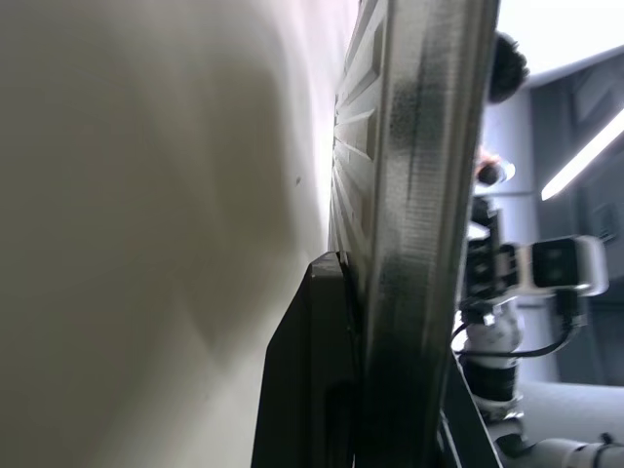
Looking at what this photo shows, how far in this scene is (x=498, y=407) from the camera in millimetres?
384

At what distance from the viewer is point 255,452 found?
5.6 cm

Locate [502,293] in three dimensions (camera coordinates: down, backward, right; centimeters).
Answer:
(5.0, -32.7, 16.3)

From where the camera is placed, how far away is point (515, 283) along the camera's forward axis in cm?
32.0

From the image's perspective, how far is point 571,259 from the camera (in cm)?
29.9

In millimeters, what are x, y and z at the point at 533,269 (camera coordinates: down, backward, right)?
(28, -314, 183)

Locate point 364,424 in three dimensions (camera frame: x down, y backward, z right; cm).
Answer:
(3.0, -5.9, 0.8)

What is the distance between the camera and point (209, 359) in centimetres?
9.3

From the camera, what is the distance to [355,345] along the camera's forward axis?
0.206 feet

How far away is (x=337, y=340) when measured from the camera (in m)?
0.06

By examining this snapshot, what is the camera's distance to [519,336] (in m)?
0.38

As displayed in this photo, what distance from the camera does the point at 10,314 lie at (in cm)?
6.2
